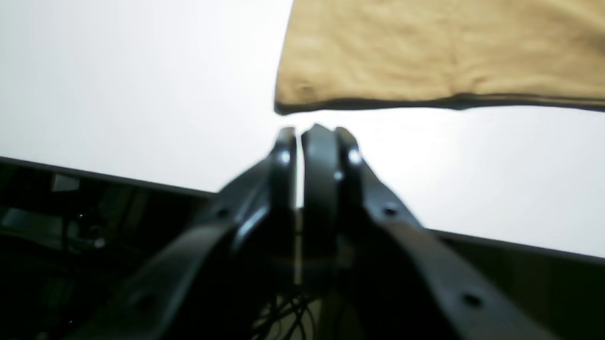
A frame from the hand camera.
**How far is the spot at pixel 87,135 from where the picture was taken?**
About 9.3 in.

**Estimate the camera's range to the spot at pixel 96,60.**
About 10.4 in.

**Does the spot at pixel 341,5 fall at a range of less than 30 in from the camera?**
Yes.

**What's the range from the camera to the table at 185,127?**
About 9.3 in.

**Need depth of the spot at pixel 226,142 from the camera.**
About 9.0 in.

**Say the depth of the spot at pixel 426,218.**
About 8.0 in.

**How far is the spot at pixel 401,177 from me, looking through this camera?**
About 8.4 in.

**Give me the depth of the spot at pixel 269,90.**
About 9.6 in.

